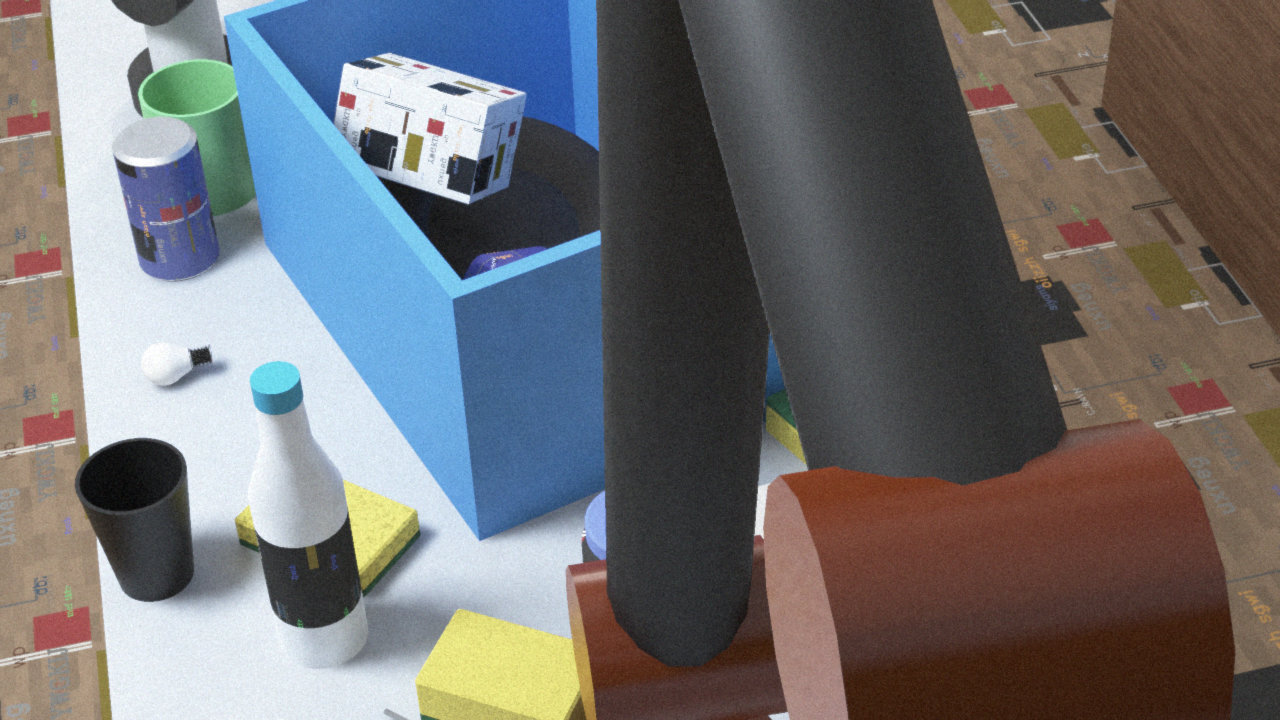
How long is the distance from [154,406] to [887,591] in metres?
1.099

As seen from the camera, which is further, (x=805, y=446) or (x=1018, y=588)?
(x=805, y=446)

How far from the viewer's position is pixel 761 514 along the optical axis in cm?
146.7

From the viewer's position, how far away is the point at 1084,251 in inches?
121.02

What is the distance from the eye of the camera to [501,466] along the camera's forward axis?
4.715 feet

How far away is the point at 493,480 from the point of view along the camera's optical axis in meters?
1.441

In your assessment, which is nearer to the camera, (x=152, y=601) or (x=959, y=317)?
(x=959, y=317)

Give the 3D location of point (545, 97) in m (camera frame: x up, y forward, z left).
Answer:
(0.223, 1.780, 0.080)

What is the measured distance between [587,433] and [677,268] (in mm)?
570

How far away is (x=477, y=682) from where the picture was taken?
4.332 feet

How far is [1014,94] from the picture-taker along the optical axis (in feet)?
11.117

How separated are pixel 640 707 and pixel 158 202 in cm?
69.6

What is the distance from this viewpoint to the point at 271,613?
1.423 m

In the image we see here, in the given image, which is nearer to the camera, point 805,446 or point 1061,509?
point 1061,509

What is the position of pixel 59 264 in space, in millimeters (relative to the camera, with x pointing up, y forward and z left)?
(142, 3119, 866)

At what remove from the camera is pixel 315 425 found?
1566mm

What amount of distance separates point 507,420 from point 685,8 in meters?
0.756
